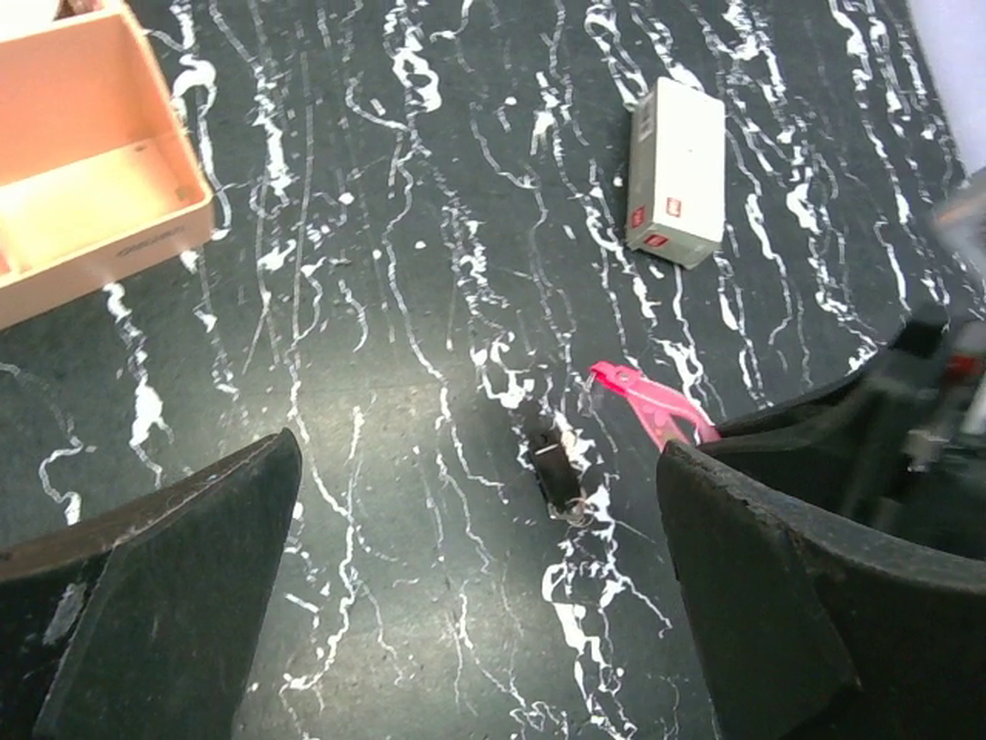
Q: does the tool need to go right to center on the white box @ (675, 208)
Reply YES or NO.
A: YES
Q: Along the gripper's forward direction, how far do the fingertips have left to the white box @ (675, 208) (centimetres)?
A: Roughly 24.6 centimetres
